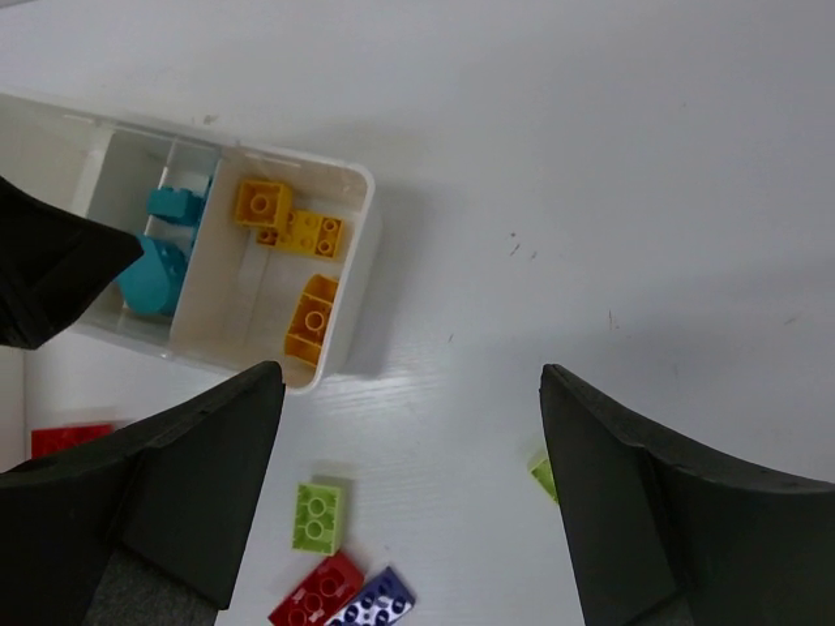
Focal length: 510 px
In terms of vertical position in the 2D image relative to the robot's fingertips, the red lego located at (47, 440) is further down.
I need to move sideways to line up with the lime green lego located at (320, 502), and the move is 7 centimeters left.
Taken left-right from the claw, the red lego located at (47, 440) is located 29 centimeters left.
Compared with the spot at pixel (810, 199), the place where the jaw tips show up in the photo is lower.
